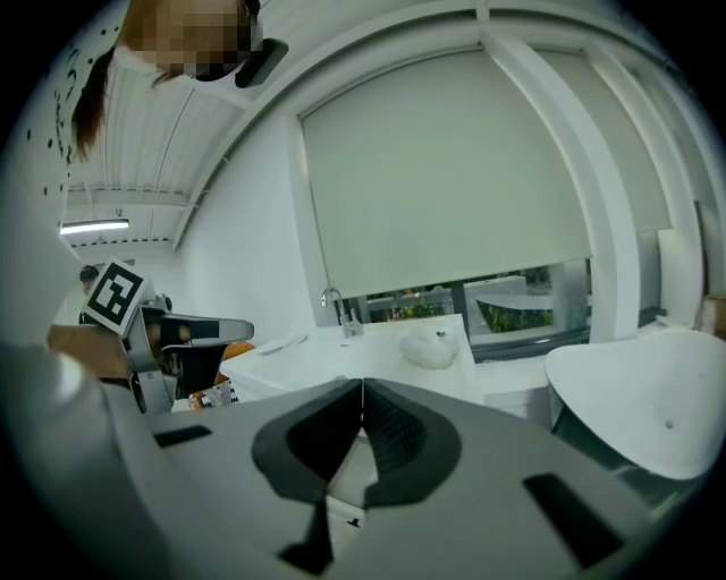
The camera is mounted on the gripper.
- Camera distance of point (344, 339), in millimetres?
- Roughly 819 millimetres
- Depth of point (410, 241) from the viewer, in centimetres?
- Roughly 87.9 centimetres
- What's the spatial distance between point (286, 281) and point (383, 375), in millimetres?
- Roughly 855 millimetres
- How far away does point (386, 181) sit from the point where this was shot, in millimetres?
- Roughly 883 millimetres
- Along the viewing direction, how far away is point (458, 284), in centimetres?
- Roughly 83.7 centimetres
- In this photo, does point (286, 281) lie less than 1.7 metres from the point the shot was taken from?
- Yes
